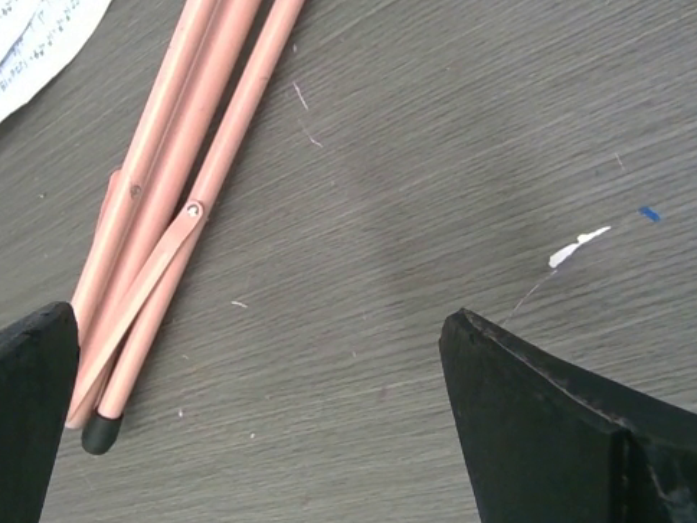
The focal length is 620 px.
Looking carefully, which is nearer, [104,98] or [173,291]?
[173,291]

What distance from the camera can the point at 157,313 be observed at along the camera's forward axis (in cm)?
32.6

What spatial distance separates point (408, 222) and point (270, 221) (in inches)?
2.94

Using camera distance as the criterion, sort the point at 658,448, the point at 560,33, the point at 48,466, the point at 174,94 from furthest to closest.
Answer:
1. the point at 174,94
2. the point at 560,33
3. the point at 48,466
4. the point at 658,448

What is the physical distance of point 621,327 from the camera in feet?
0.853

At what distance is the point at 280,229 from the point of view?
0.322 m

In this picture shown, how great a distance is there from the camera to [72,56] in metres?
0.380

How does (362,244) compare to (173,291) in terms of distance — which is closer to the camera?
(362,244)

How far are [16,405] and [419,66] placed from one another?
0.234 m

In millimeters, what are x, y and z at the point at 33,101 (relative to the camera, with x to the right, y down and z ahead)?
(-214, -109, 398)

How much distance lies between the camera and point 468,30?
0.918 ft

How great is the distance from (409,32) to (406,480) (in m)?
0.208

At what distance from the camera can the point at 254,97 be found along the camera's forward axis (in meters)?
0.301

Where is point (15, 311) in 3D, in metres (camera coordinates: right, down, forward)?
(-0.233, 0.036, 0.410)

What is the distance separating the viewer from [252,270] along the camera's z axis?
0.329 meters

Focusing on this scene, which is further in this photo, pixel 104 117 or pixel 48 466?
pixel 104 117

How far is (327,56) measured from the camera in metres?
0.308

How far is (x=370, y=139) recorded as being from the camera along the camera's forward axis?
300mm

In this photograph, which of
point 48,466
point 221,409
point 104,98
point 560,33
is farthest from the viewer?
point 104,98

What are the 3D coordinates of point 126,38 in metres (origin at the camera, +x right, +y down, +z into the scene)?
(-0.135, -0.136, 0.362)

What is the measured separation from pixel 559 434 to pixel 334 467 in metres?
0.234

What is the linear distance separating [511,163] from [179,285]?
0.624ft

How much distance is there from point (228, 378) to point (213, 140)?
12.9 cm
